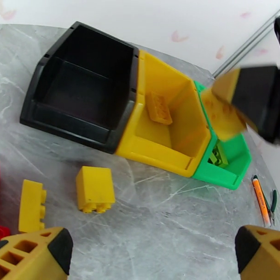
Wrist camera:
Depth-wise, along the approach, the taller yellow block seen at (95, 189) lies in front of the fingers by 0.083 meters.
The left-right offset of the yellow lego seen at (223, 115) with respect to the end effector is 0.061 meters to the right.
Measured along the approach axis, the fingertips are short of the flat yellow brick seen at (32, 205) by 0.039 meters.
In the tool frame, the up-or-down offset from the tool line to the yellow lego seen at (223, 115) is 0.031 meters up.
